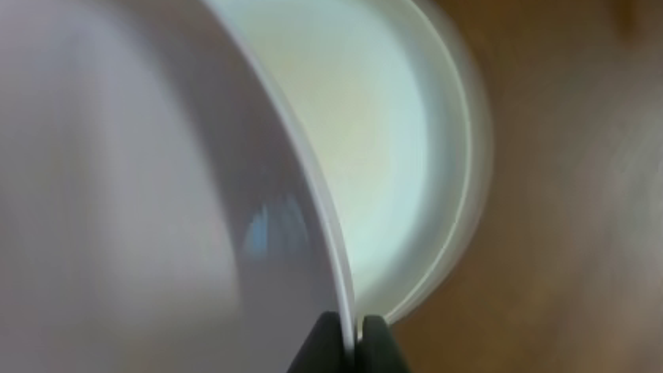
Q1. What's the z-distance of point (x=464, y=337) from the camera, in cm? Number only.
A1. 24.6

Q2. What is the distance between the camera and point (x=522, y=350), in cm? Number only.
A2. 24.2

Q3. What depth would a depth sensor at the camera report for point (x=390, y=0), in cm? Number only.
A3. 24.7

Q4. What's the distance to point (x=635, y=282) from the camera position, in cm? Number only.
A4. 23.7

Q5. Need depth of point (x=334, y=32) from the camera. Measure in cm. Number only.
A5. 25.3

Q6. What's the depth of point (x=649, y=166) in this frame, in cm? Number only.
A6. 23.7

